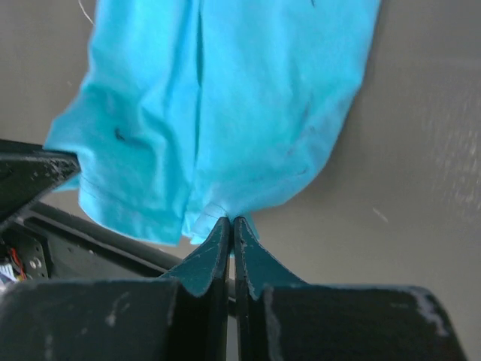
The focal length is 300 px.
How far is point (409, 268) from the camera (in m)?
0.182
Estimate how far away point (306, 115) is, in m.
0.172
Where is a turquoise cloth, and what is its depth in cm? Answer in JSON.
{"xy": [206, 114], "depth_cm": 20.1}
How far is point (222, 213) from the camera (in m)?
0.155
